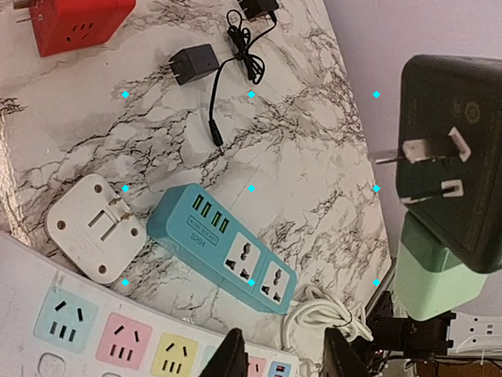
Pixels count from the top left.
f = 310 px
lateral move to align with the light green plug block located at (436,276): right by 0.054 m
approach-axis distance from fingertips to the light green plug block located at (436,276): 0.012 m
